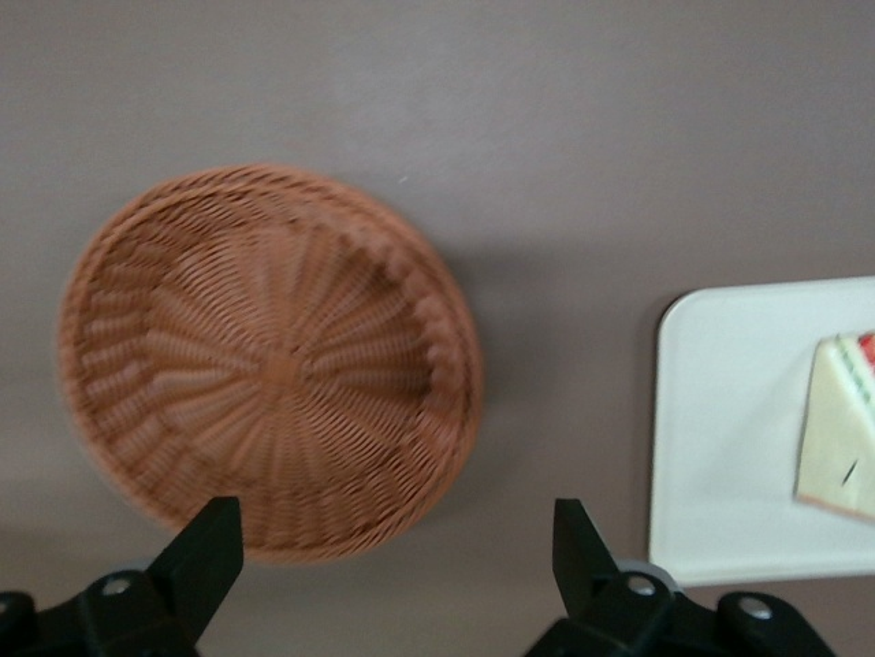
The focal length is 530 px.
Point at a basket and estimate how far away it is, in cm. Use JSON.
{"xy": [268, 345], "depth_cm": 40.0}
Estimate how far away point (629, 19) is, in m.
0.354
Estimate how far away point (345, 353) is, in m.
0.401
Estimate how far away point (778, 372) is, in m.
0.420
